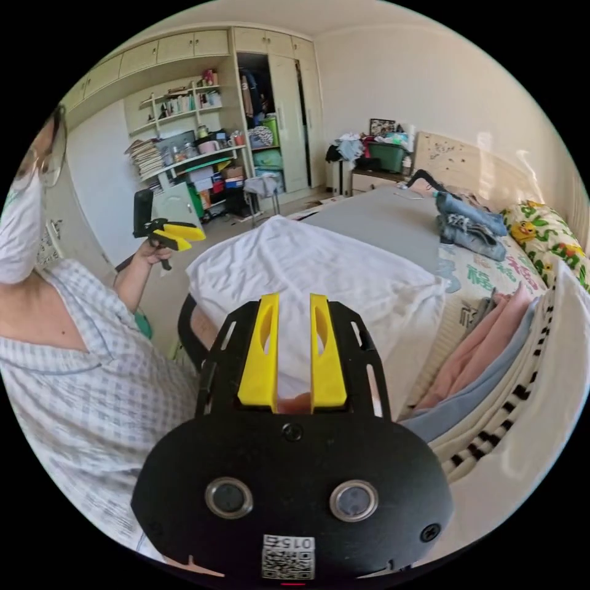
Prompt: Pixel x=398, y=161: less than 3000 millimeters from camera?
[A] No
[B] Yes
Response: B

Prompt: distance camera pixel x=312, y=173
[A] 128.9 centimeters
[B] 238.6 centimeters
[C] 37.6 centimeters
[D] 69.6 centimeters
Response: B

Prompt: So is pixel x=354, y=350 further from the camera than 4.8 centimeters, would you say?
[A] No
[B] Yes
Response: B

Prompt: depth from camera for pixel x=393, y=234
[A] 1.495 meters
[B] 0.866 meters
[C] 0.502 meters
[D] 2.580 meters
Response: C

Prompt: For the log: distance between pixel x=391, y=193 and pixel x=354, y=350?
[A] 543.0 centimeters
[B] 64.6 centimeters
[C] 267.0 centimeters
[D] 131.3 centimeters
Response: D

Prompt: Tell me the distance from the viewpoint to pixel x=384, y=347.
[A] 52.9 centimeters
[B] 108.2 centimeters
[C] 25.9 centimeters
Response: C

